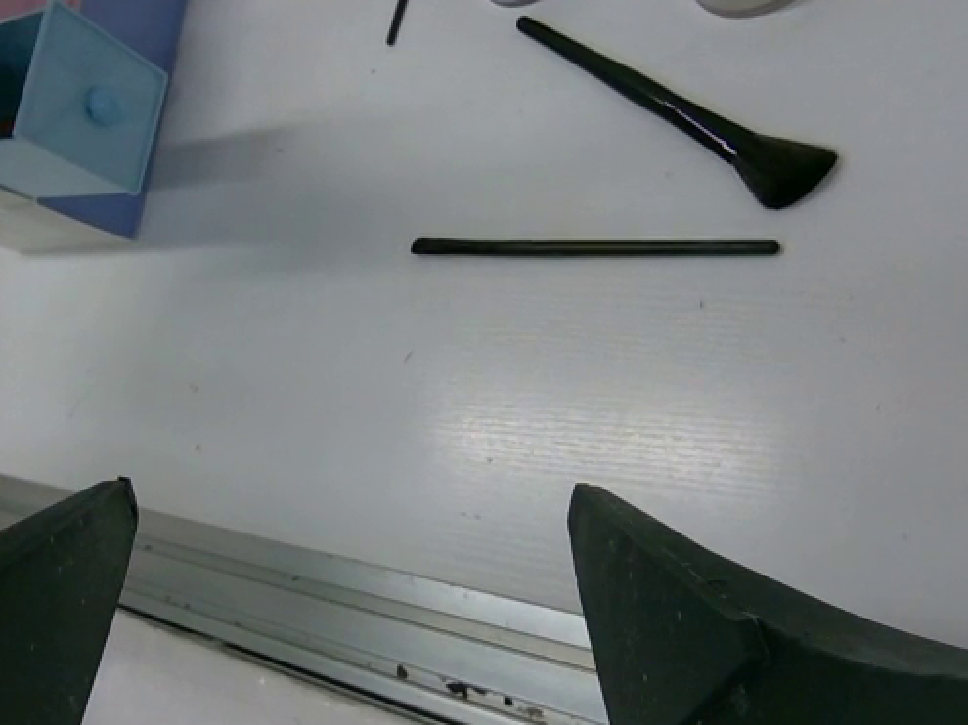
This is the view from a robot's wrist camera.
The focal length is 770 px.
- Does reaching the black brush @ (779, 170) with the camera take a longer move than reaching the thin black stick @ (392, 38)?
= no
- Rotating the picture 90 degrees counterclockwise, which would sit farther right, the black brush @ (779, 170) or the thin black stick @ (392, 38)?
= the black brush
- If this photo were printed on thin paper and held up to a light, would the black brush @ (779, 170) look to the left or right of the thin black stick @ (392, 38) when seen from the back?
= left
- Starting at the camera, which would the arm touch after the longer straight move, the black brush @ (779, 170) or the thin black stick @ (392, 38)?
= the thin black stick
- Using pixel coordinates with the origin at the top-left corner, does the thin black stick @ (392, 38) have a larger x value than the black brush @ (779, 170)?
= no
